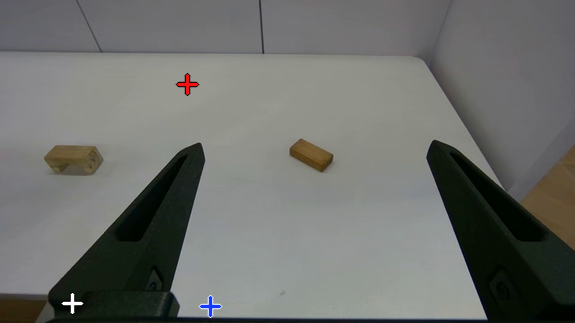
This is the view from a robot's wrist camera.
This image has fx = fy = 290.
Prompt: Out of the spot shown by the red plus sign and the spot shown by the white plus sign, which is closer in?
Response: the spot shown by the white plus sign

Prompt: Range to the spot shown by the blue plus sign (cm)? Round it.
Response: 29 cm

